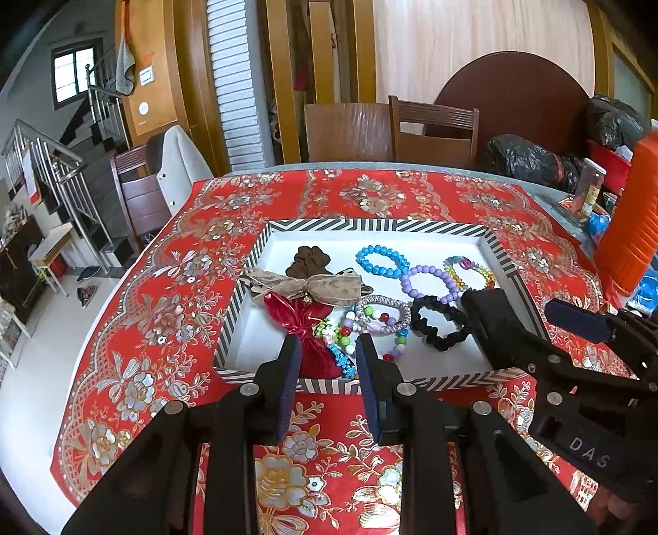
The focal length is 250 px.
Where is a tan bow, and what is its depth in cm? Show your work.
Location: (337, 290)
Edges: (251, 285), (361, 291)
Apparent size = √((361 − 251)² + (291 − 285)²) = 110 px
Physical size ≈ 11.4 cm
Distance = focal length × physical size ÷ apparent size = 250 × 11.4 ÷ 110 = 25.9 cm
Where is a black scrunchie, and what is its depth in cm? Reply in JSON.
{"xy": [430, 301], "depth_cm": 26.2}
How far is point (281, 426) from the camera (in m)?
0.07
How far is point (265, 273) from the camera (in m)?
0.26
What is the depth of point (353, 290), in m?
0.26
